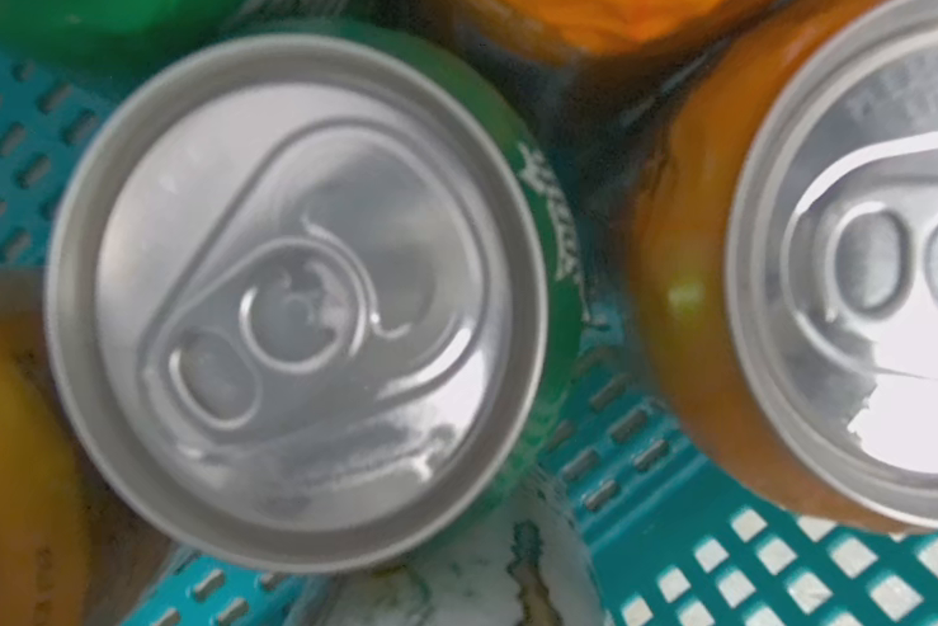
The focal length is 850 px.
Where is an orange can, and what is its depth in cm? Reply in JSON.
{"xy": [937, 245], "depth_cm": 8.4}
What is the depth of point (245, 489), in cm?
8.8
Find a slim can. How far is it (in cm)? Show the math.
Position in the image: (319, 272)
Edges: (177, 65), (447, 527)
Size in pixels = sqrt((447 - 177)^2 + (527 - 65)^2) = 535 px
Physical size: about 5.1 cm
Distance from the camera = focal length * physical size / size in pixels = 850 * 5.1 / 535 = 8.1 cm
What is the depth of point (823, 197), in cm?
8.5
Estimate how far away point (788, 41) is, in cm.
8.9
